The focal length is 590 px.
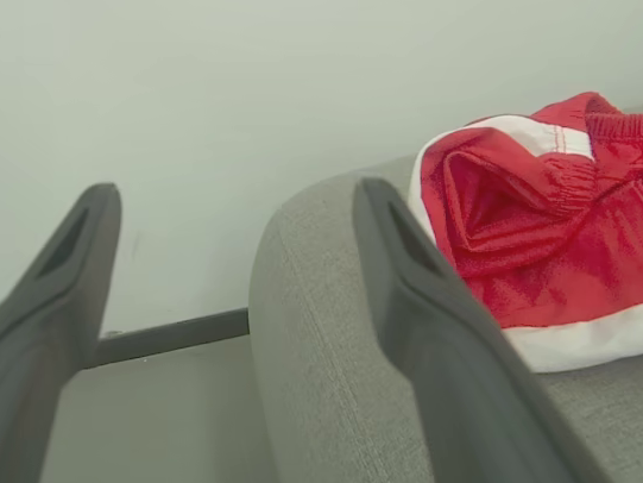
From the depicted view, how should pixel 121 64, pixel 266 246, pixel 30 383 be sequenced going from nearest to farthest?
pixel 30 383
pixel 266 246
pixel 121 64

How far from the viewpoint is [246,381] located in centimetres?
85.3

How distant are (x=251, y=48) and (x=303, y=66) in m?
0.072

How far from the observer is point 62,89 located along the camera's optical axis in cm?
69.1

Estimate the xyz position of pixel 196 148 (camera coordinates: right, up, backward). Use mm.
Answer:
(-166, 127, -774)

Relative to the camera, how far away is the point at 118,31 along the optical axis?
2.224 ft

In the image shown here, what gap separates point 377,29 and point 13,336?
748mm

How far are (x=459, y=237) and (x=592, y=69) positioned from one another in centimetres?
64.5

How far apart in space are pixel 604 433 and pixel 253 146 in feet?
1.936

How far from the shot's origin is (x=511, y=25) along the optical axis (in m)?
0.798

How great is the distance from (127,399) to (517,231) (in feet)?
2.184

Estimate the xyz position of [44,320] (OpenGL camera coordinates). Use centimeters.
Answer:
(-3.8, -1.1, -7.6)

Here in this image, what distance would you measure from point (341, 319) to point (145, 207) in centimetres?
48.2

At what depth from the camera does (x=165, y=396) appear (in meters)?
0.831

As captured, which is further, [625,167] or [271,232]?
[271,232]

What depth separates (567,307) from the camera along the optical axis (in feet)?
1.046

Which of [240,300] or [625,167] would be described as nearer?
[625,167]

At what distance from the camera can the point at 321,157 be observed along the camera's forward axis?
0.825 metres

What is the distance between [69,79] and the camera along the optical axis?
0.688 m

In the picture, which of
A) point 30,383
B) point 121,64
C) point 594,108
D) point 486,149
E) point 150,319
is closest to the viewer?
point 30,383

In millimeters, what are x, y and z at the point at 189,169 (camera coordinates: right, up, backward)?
(-178, 99, -784)

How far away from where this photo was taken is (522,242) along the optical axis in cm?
33.3

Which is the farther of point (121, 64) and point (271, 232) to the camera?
point (121, 64)
